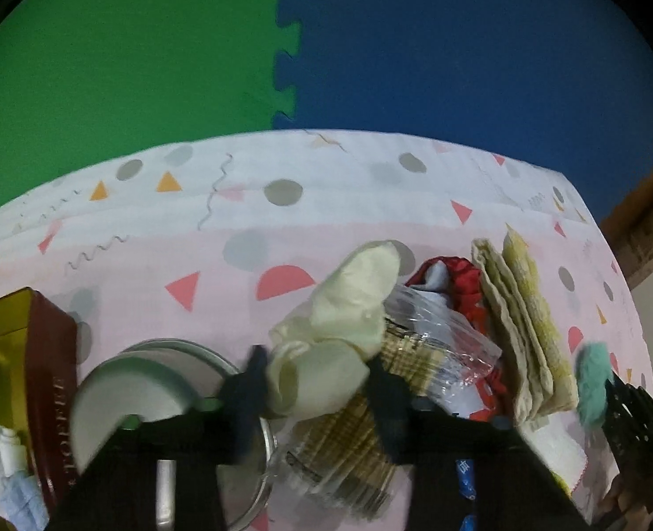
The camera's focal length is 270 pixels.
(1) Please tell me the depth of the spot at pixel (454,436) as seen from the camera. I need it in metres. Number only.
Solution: 0.062
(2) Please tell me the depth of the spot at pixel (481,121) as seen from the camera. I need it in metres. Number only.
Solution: 0.282
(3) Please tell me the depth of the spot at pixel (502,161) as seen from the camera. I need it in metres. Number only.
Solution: 0.311
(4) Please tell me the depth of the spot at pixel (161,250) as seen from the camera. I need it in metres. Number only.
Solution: 0.171
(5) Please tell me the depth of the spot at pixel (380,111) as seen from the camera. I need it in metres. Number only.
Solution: 0.269
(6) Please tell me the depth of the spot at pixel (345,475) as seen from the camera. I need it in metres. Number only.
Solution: 0.094
